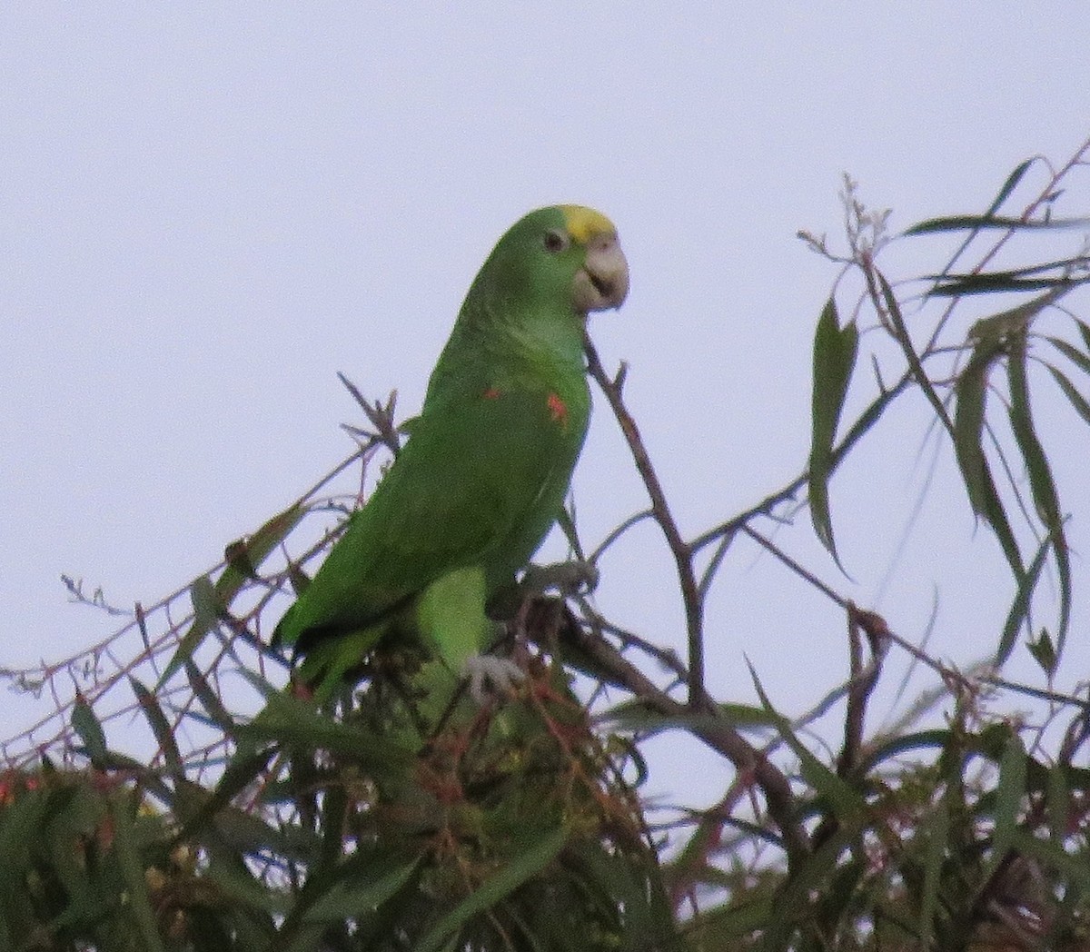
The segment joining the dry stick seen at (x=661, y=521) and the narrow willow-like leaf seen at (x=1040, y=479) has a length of 0.22 m.
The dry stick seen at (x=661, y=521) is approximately 0.01 m in width.
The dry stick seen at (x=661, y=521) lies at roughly 1.30 m from the camera.
